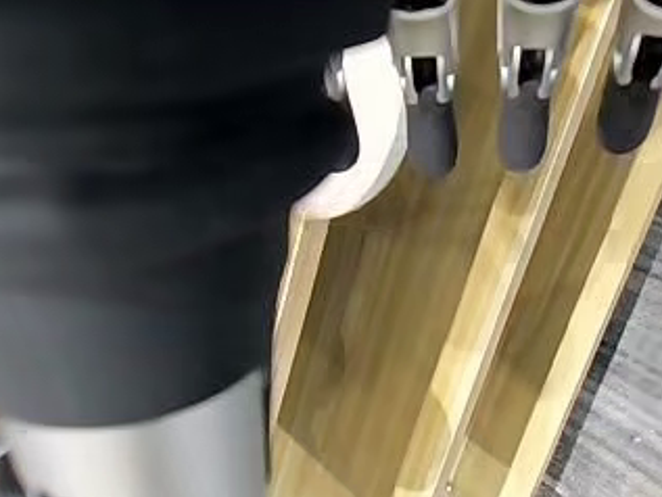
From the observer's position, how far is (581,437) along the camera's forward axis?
2.191ft

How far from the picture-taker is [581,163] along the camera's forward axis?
1.852ft

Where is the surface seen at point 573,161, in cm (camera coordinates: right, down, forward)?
(21.4, -7.6, 56.8)

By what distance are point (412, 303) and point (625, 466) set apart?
352mm

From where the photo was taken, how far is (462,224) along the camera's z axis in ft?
1.405

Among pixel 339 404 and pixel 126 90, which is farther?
pixel 339 404

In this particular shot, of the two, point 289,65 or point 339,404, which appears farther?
point 339,404

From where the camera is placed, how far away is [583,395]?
2.189 ft

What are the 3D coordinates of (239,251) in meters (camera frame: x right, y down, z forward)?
(-0.008, 0.000, 0.056)

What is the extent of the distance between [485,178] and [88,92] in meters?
0.390

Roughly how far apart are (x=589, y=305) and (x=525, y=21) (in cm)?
48.2

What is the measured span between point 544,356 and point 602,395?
121mm

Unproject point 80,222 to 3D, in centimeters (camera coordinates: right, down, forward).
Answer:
(-1.7, -0.2, 4.8)

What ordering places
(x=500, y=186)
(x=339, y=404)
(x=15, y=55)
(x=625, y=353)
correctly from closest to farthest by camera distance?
1. (x=15, y=55)
2. (x=500, y=186)
3. (x=339, y=404)
4. (x=625, y=353)

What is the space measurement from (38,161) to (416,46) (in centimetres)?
10.6

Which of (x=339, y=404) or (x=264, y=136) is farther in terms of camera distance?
(x=339, y=404)

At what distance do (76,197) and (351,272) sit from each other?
1.496ft

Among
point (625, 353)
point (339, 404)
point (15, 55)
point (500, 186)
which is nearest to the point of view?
point (15, 55)

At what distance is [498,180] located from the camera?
1.345 feet

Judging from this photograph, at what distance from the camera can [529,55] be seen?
5.94 inches

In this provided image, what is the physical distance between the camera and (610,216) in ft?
1.811

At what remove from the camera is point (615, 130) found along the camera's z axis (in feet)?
0.562

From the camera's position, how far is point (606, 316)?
567 millimetres
